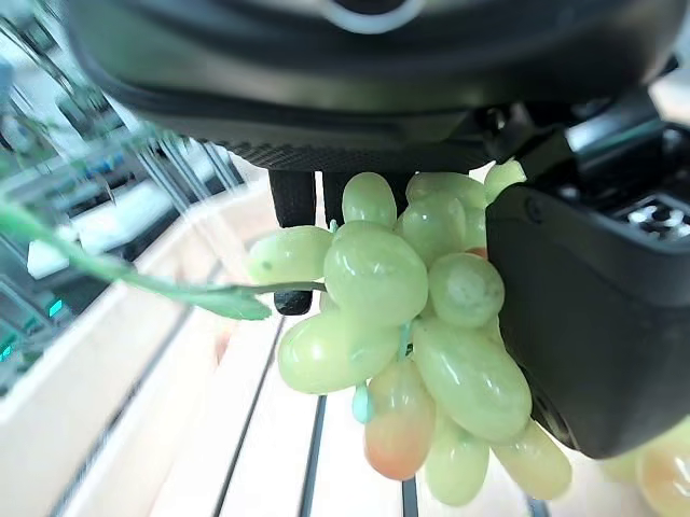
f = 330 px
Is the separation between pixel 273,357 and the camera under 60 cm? Yes.
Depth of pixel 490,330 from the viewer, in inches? Around 3.1 in.
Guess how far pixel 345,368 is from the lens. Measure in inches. Around 3.2 in.
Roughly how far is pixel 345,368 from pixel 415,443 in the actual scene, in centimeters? Around 2.9 cm.
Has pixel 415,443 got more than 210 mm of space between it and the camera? No.
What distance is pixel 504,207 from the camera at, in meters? Around 0.068 m.
